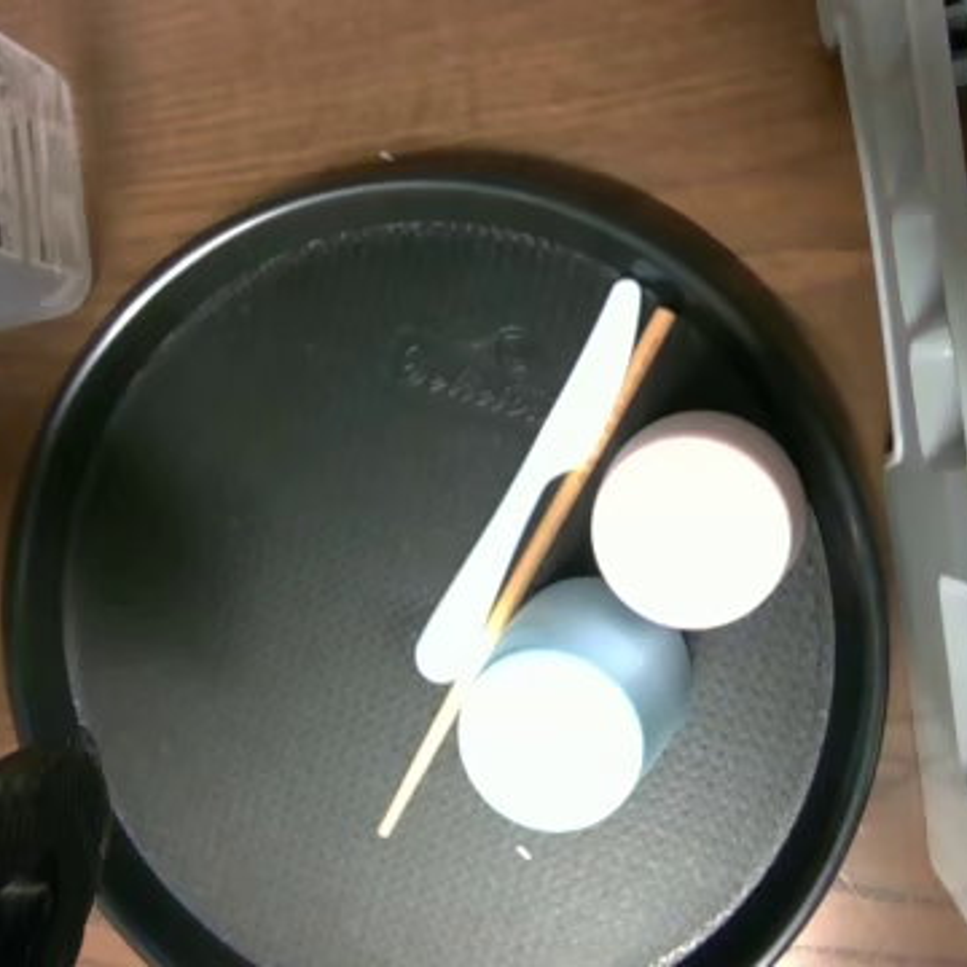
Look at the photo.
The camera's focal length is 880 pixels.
Input: Is it false that the black tray seen at 315,385 sits right of the photo's centre?
Output: yes
Input: If this photo were cut into a left photo and a right photo, which one, left or right, would the black tray seen at 315,385 mostly fit into?
Output: left
